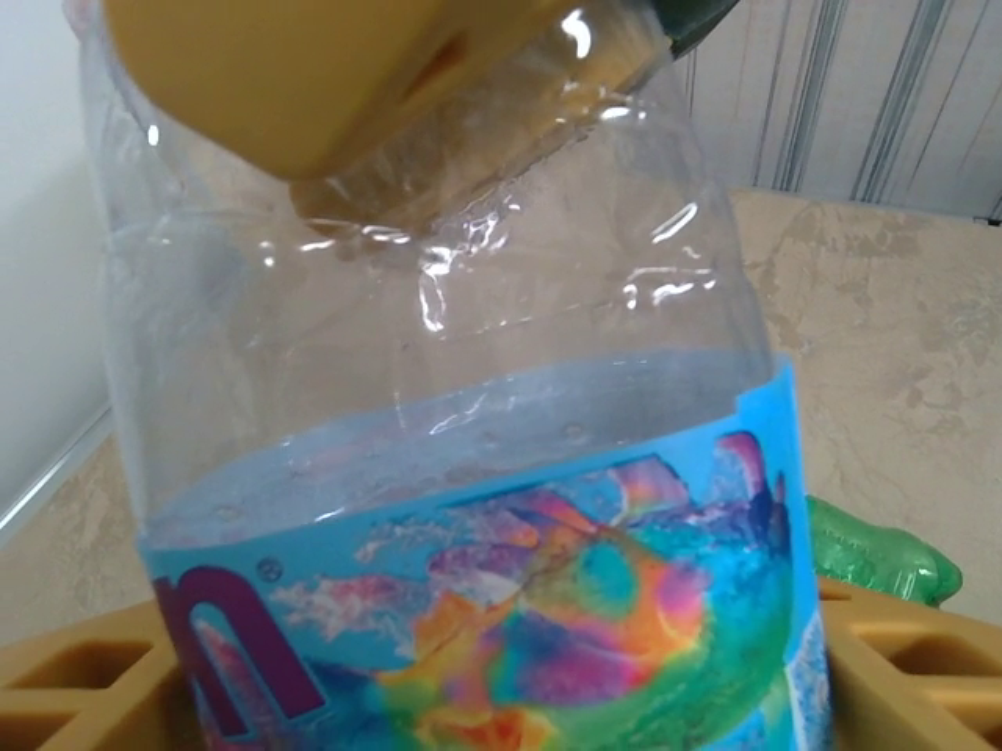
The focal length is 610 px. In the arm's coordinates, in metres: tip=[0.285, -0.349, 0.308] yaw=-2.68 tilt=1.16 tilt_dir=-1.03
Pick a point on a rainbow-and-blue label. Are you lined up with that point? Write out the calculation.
Rainbow-and-blue label: pixel (470, 531)
Spot straight below the gripper: (500, 594)
Gap right in the image ≈ 0.005 m (measured in the arm's xy plane; from this camera angle, the point appears left of the landing spot)
Gap up in the image ≈ -0.010 m (measured in the arm's xy plane; from this camera angle, the point appears above the landing spot)
Image right, in the arm's axes = (cos(yaw), sin(yaw)) = (cos(-2.68), sin(-2.68)) = (-0.895, -0.445)
Image up, in the arm's axes = (-sin(yaw), cos(yaw)) = (0.445, -0.895)
Move = gap right * image right + gap up * image up = 0.005 * (-0.895, -0.445) + (-0.010) * (0.445, -0.895) = (-0.009, 0.007) m
New position = tip + move = (0.285, -0.349) + (-0.009, 0.007) = (0.276, -0.342) m
Length of the move = sqrt((-0.009)^2 + 0.007^2) = 0.011 m
Lined up (within 0.02 m)? 0.011 < 0.02, so yes
